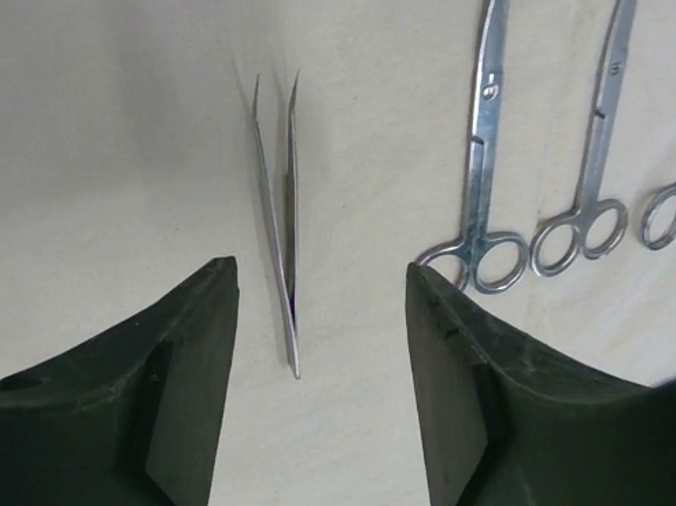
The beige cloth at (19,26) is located 9.4 centimetres from the end effector's fingertips.
